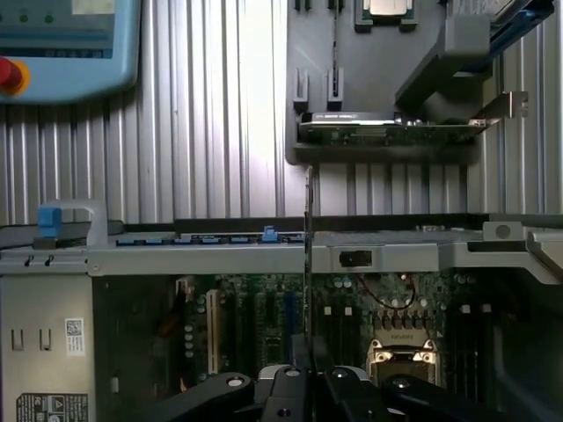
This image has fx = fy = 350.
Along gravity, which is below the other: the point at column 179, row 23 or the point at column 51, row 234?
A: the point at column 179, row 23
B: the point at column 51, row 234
A
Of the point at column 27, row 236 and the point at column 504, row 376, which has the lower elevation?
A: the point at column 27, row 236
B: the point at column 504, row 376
B
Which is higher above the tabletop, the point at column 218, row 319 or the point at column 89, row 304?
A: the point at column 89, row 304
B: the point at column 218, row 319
A
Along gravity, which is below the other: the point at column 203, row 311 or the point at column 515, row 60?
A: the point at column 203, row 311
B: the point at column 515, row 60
B
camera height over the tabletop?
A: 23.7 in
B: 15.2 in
B
